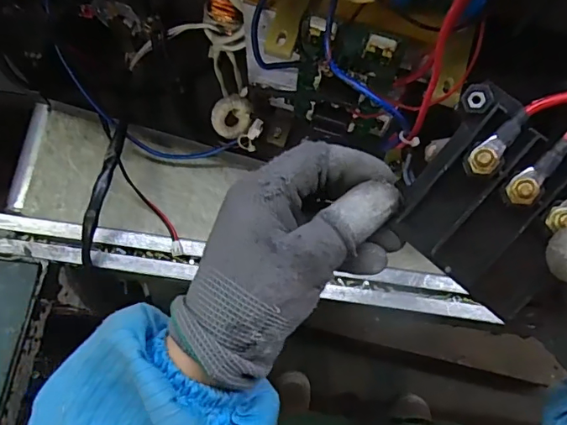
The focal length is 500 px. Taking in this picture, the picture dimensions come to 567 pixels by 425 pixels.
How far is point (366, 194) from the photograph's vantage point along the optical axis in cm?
24.3

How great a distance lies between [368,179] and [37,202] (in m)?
0.405

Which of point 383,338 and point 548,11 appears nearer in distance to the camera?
point 548,11

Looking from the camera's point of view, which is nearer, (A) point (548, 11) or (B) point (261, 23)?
(A) point (548, 11)

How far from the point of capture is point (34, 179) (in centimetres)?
52.7

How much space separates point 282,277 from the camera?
22.2cm

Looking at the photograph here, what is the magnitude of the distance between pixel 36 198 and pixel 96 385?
35.8 centimetres

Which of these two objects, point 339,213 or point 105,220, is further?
point 105,220

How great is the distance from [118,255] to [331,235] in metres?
0.338

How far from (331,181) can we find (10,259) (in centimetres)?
36.9

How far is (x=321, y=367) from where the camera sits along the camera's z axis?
119.3 cm

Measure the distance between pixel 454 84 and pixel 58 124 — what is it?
1.347ft

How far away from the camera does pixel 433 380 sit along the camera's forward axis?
1.167 m

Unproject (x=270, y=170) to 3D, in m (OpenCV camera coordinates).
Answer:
(-0.007, -0.021, 0.245)

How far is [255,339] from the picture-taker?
8.87 inches

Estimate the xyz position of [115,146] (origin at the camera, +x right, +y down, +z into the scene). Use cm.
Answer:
(-16.7, -6.5, 49.3)

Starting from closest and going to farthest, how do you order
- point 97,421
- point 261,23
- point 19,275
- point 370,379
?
point 97,421
point 261,23
point 19,275
point 370,379

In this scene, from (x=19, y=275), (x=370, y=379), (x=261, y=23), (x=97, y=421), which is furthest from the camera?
(x=370, y=379)

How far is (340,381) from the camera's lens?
119.4cm

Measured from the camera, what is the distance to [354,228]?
0.237 m

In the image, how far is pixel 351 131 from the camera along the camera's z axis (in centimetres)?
49.4

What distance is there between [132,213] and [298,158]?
0.317 meters

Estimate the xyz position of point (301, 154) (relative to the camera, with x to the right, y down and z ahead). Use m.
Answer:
(0.009, -0.029, 0.248)
